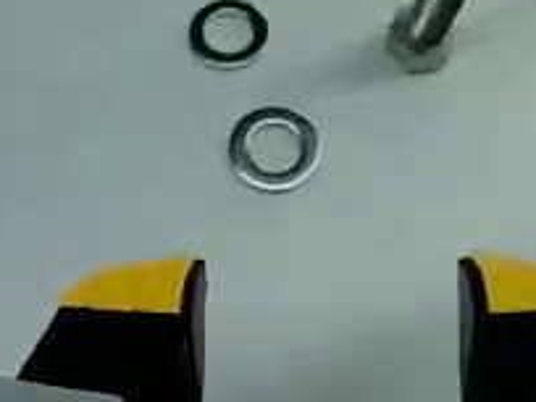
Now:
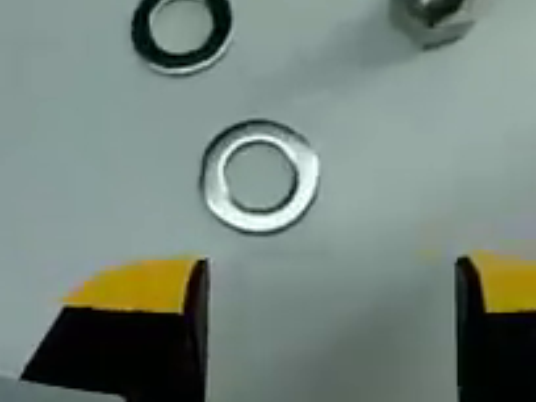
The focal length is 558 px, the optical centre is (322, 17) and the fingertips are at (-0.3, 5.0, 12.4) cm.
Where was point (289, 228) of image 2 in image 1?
[295, 189]
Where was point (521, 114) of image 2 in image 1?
[482, 131]
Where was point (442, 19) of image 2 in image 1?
[427, 50]
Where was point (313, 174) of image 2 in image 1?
[317, 155]
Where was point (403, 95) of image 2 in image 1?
[392, 109]
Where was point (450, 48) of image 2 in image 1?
[431, 76]
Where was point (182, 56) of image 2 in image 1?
[228, 55]
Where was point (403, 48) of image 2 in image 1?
[393, 71]
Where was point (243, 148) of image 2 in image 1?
[265, 127]
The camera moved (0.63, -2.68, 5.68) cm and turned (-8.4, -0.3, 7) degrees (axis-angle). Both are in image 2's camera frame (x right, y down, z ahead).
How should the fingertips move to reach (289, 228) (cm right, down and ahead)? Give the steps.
In image 1: (295, 189)
Lens distortion: significant, but it mostly cancels in the depth
Corrected for the turn = (295, 189) rotated by (8.4, 0.3, -7) degrees = (314, 105)
Parallax in y = 105 - 228 = -123 px
Pixels from centre = 105 - 17 = 88 px
Depth = (focal length × move down - pixels from centre × move ahead) / parallax = (558 × (-2.68) - 88 × 5.68) / (-123) = (-1495.44 - 499.84) / (-123) = -1995.28 / (-123) = 16.2 cm
Right of the camera ≈ -1.0 cm
Down from the camera ≈ 6.5 cm
Offset = (right, down, depth) - fingertips = (-1.0, 6.5, 16.2) - (-0.3, 5.0, 12.4) = (-0.7, 1.5, 3.8) cm
Would the fingertips close on that exact spot? no
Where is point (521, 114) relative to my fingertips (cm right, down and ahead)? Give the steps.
In image 1: (482, 131)
Lens distortion: significant, but it mostly cancels in the depth
Corrected for the turn = (482, 131) rotated by (8.4, 0.3, -7) degrees = (490, 28)
Parallax in y = 28 - 114 = -86 px
Pixels from centre = 28 - 17 = 11 px
Depth = (focal length × move down - pixels from centre × move ahead) / parallax = (558 × (-2.68) - 11 × 5.68) / (-86) = (-1495.44 - 62.48) / (-86) = -1557.92 / (-86) = 18.1 cm
Right of the camera ≈ 6.8 cm
Down from the camera ≈ 3.3 cm
Offset = (right, down, depth) - fingertips = (6.8, 3.3, 18.1) - (-0.3, 5.0, 12.4) = (7.1, -1.7, 5.7) cm
Would the fingertips close on that exact spot? no
